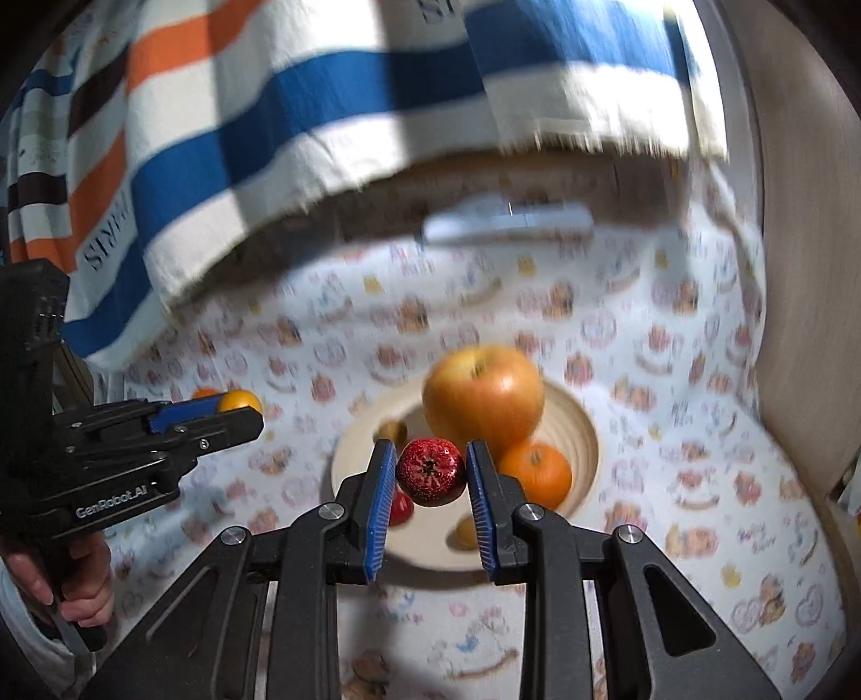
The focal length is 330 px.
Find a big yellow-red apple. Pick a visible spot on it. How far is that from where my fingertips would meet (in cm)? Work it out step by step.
Where the fingertips would meet: at (433, 454), depth ≈ 12.9 cm
Big yellow-red apple: at (482, 392), depth ≈ 20.0 cm
Ahead = object depth − fingertip depth = 20.0 − 12.9 = 7.1 cm
Right of the fingertips ≈ 3.1 cm
Down from the fingertips ≈ -1.9 cm
Distance = √(ahead² + right² + down²) = √(7.1² + 3.1² + (-1.9)²) = 8.0 cm
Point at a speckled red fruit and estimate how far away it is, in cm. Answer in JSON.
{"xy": [431, 470], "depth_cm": 11.5}
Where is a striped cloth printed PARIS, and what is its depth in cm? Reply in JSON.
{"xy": [330, 91], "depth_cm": 16.2}
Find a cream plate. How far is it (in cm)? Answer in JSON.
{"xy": [425, 543], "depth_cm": 19.0}
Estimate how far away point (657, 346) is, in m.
0.257
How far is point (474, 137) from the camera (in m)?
0.250
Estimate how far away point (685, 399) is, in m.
0.257
